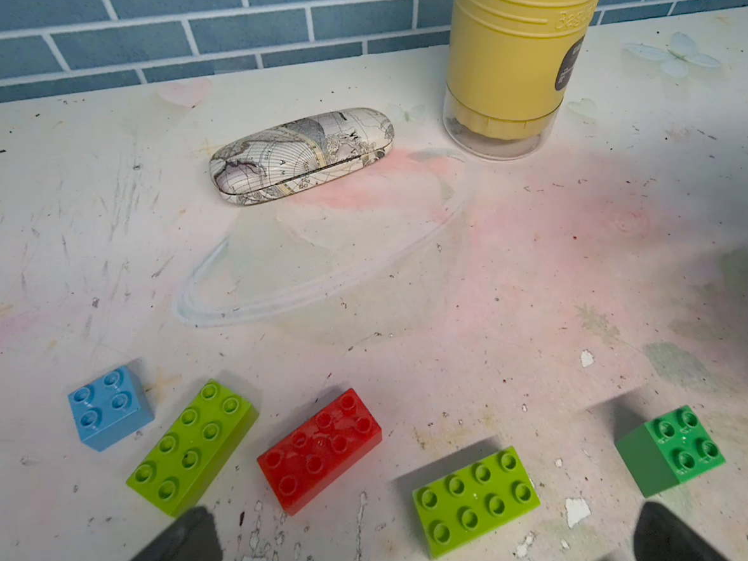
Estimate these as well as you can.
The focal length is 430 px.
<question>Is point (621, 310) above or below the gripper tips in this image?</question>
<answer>Above</answer>
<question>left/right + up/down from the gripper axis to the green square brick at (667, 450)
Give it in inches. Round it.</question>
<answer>Right by 5 inches and down by 4 inches</answer>
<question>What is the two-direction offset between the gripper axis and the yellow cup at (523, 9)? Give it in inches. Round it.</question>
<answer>Right by 3 inches and up by 4 inches</answer>
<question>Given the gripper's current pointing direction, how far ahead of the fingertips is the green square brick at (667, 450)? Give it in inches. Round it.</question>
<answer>4 inches</answer>
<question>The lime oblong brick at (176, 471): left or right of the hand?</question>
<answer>Left</answer>
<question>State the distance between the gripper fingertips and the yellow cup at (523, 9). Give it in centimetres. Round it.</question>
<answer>31 centimetres</answer>
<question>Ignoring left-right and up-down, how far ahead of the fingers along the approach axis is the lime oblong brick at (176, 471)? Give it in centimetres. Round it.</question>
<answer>10 centimetres</answer>
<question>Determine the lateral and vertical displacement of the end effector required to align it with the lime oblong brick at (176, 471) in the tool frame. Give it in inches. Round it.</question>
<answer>Left by 5 inches and down by 4 inches</answer>
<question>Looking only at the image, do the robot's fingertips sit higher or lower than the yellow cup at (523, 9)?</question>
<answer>Lower</answer>
